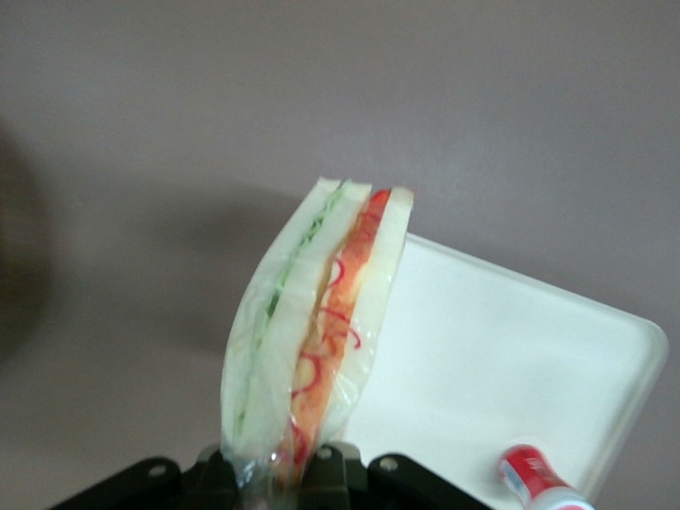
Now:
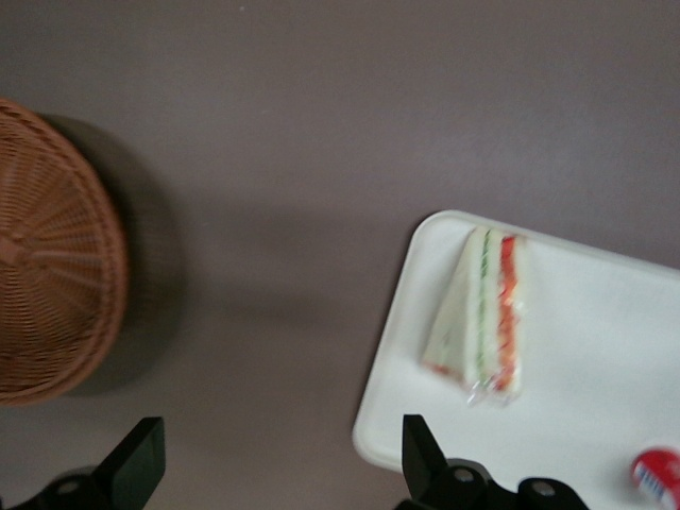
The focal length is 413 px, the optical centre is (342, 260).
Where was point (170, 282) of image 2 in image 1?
[30, 265]
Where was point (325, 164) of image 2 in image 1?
[218, 149]
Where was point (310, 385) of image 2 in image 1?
[190, 384]
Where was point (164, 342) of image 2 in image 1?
[18, 334]
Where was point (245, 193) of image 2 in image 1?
[127, 173]
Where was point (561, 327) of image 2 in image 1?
[444, 332]
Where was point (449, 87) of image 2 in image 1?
[351, 85]
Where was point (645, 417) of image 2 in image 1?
[511, 417]
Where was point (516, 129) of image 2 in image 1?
[413, 135]
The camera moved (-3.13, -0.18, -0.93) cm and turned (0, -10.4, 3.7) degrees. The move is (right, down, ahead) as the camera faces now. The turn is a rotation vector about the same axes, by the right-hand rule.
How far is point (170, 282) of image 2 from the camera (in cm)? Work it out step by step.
Same point in image 1: (30, 265)
Lens distortion: small
Without the rotation = (30, 265) rotated by (0, 10.4, -3.7) degrees = (135, 280)
Disparity in x = 135 - 170 = -35 px
Pixels from centre = 135 - 342 = -207 px
Depth = (focal length · move right - pixels from centre · move ahead) / disparity = (413 · (-3.13) - (-207) · (-0.93)) / (-35) = (-1292.69 - 192.51) / (-35) = -1485.2 / (-35) = 42.4 cm
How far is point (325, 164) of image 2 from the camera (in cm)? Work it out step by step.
Same point in image 1: (218, 149)
Lens distortion: small
Without the rotation = (218, 149) rotated by (0, 10.4, -3.7) degrees = (290, 159)
Disparity in x = 290 - 325 = -35 px
Pixels from centre = 290 - 342 = -52 px
Depth = (focal length · move right - pixels from centre · move ahead) / disparity = (413 · (-3.13) - (-52) · (-0.93)) / (-35) = (-1292.69 - 48.36) / (-35) = -1341.05 / (-35) = 38.3 cm
